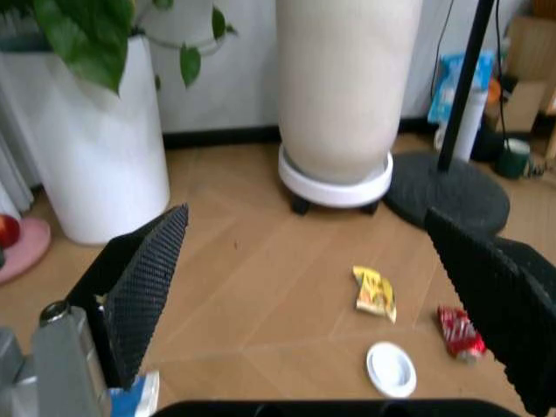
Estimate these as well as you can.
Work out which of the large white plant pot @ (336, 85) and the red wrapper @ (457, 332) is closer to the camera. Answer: That's the red wrapper.
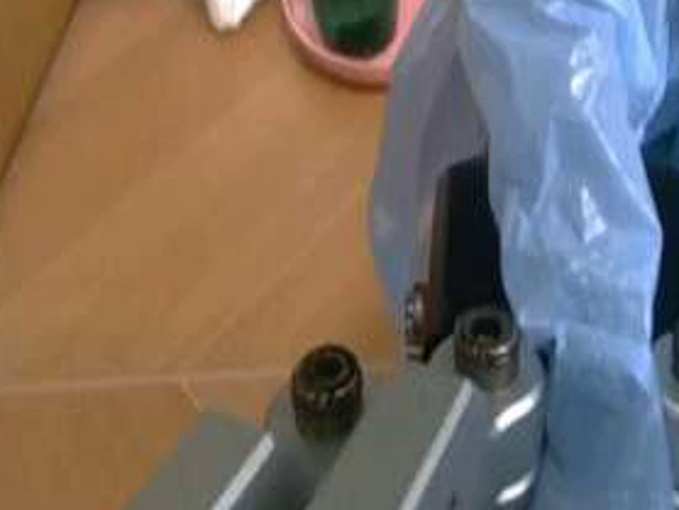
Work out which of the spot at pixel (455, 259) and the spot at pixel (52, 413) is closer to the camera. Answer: That's the spot at pixel (455, 259).
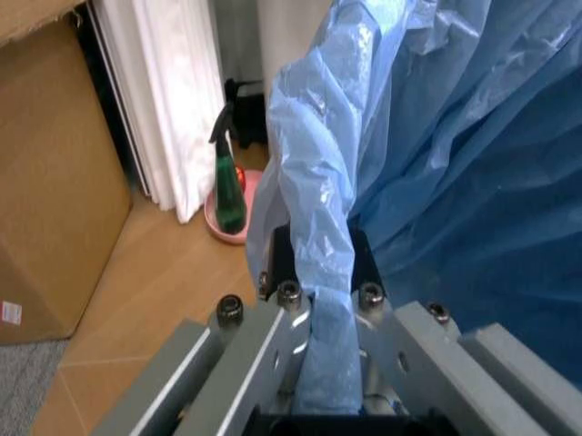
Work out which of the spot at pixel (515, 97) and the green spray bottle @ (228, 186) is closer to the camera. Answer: That's the spot at pixel (515, 97).
